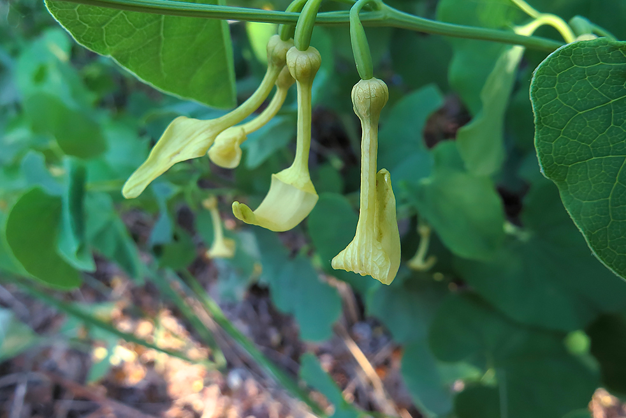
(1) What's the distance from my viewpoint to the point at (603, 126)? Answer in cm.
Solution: 8.3
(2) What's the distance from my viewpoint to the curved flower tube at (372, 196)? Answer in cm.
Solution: 7.7
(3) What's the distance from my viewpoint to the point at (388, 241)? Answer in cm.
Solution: 7.8
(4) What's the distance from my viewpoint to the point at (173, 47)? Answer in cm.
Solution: 11.4
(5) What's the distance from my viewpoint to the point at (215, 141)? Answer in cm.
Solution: 9.0
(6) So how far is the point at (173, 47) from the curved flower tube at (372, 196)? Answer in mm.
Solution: 60
